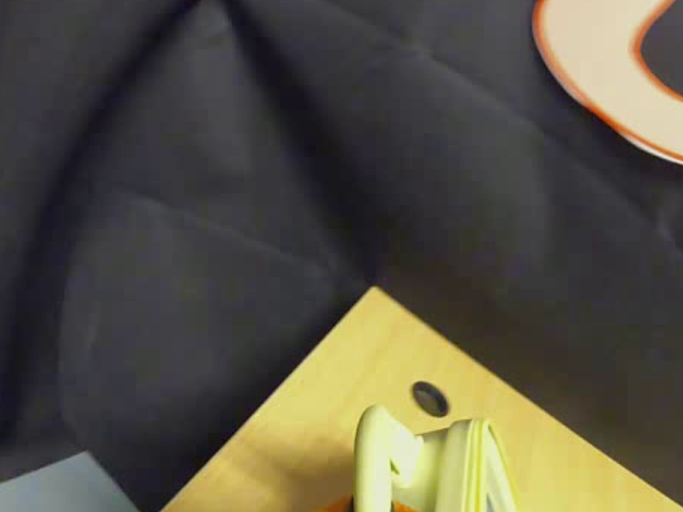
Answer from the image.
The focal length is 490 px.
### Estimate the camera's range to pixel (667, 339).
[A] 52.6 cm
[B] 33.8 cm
A

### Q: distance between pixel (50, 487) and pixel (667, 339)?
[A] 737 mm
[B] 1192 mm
B

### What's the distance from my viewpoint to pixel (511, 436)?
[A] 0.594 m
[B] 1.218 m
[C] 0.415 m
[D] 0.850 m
A

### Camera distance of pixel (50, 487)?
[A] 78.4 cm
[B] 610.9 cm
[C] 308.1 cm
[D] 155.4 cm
A

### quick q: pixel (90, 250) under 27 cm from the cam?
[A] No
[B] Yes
A

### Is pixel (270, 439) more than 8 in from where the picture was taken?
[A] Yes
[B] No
A

